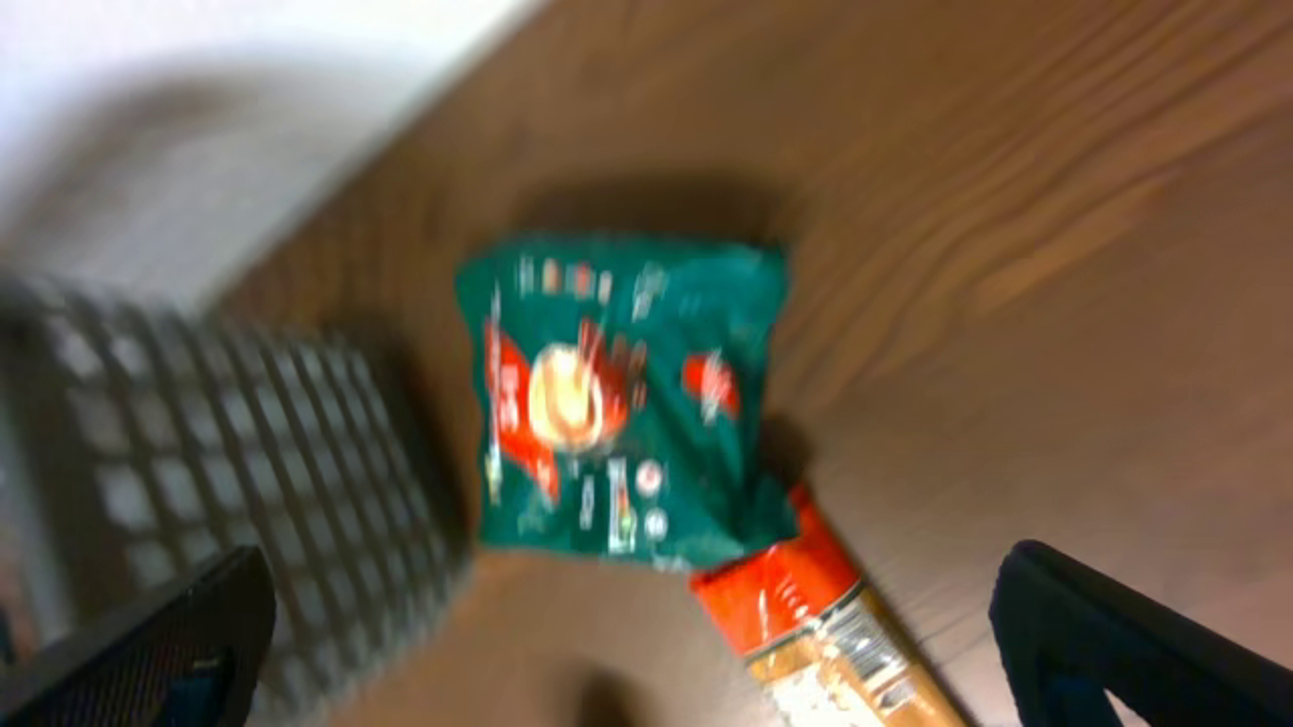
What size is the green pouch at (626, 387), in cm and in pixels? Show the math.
Physical size ≈ 18.1 cm
Opposite edges: (620, 235), (633, 560)
Apparent size = √((633 - 620)² + (560 - 235)²) = 325 px
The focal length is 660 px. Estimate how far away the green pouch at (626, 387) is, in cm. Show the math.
Depth = focal length · physical size / apparent size = 660 · 18.1 / 325 = 36.8 cm
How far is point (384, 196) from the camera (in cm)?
52.2
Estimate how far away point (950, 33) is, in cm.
37.5
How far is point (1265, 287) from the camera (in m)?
0.324
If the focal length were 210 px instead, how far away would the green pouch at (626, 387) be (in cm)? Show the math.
Depth = focal length · physical size / apparent size = 210 · 18.1 / 325 = 11.7 cm
